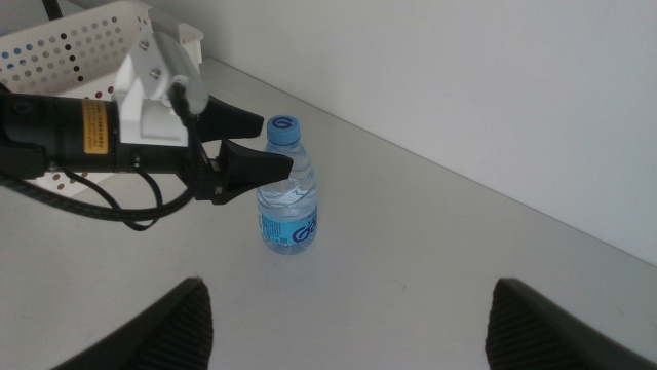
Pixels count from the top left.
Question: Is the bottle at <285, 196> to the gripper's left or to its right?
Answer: Left.

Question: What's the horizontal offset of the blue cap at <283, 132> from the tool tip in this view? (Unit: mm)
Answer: Left by 51 mm.

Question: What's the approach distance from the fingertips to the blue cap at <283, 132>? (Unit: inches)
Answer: 12.9 in.

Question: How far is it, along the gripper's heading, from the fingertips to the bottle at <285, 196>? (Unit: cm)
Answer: 33.7 cm.

